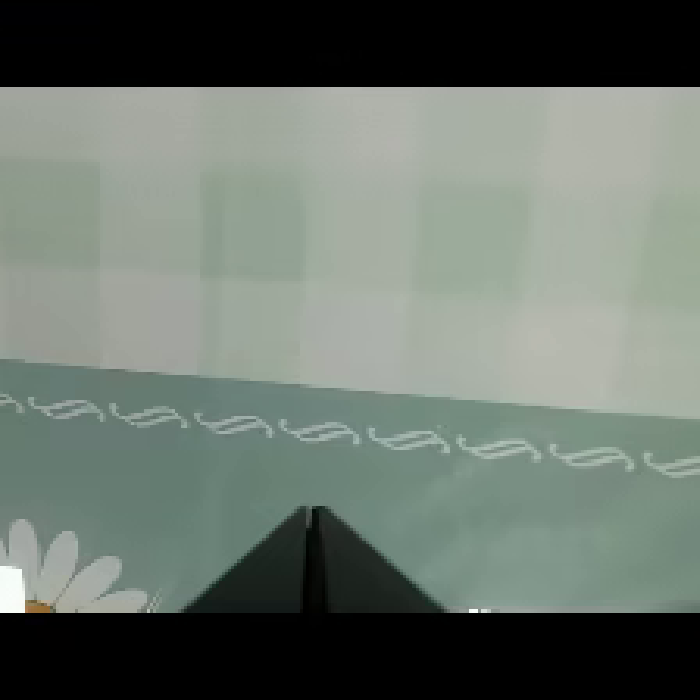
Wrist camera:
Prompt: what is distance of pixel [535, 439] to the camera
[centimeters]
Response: 29.5 centimetres

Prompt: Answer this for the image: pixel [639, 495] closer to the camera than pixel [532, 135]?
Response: No

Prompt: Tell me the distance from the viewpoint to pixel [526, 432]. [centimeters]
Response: 29.5 centimetres

